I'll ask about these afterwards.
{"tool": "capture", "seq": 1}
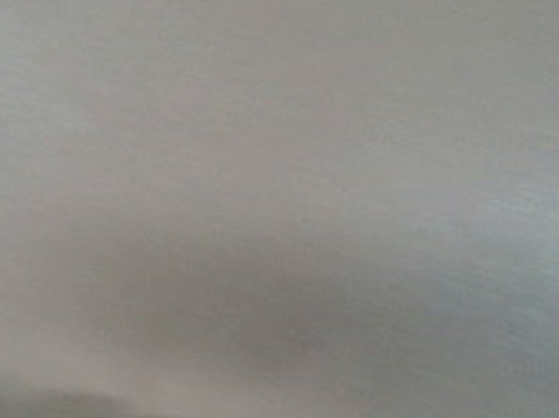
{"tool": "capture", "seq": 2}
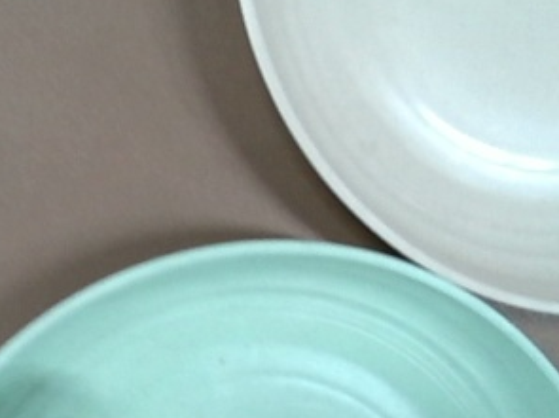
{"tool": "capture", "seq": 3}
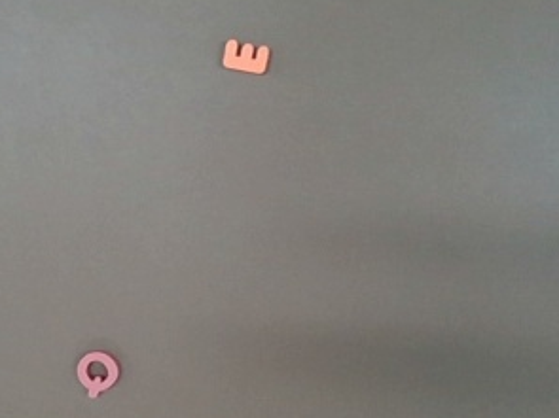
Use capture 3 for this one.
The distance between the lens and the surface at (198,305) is 0.575 m.
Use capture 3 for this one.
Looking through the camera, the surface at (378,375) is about 0.590 m away.
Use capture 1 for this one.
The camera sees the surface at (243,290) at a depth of 0.176 m.
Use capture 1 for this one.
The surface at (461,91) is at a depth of 0.183 m.
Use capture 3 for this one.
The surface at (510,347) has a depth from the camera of 0.595 m.
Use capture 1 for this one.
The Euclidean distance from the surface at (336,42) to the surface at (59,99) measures 0.066 m.
